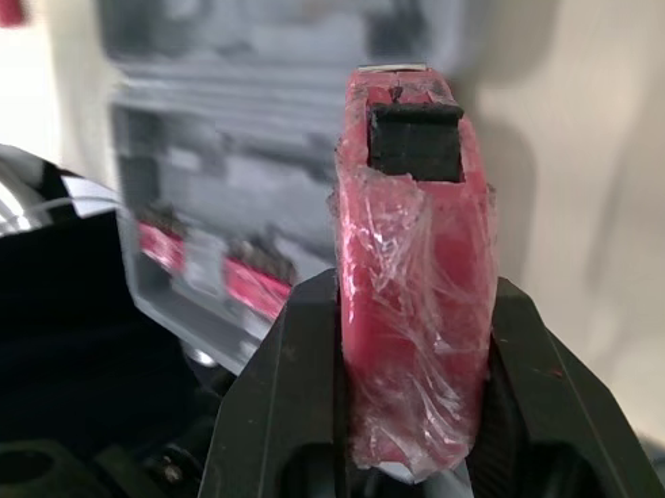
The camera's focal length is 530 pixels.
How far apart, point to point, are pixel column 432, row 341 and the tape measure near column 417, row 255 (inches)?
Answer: 0.4 inches
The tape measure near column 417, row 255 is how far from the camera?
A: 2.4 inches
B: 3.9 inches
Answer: A
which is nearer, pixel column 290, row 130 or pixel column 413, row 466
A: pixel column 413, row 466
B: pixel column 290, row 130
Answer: A
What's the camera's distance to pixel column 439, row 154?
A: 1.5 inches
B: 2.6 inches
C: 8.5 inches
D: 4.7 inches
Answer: B
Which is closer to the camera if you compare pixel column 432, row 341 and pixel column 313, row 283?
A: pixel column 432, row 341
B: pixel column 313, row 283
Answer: A
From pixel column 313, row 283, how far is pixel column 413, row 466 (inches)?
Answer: 1.2 inches
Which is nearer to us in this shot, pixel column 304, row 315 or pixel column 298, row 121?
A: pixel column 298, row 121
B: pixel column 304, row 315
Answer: B
